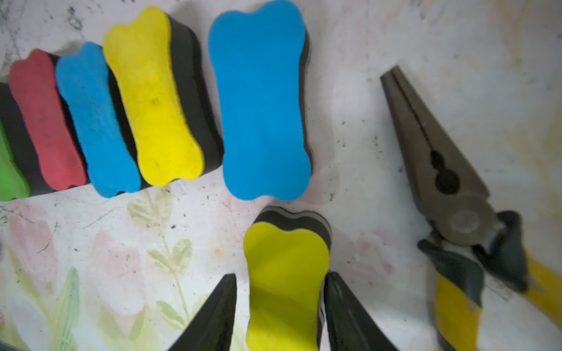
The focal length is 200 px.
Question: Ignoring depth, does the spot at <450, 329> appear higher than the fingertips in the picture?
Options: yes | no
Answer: no

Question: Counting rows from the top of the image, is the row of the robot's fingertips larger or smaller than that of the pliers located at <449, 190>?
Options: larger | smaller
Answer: larger

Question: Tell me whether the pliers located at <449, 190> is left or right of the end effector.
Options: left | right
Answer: right

